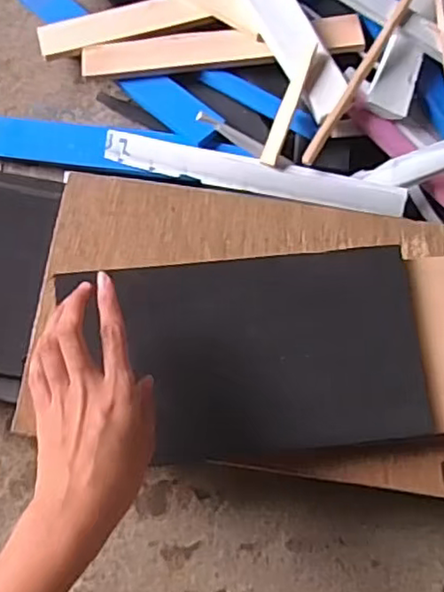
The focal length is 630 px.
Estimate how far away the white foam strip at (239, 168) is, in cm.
59.2
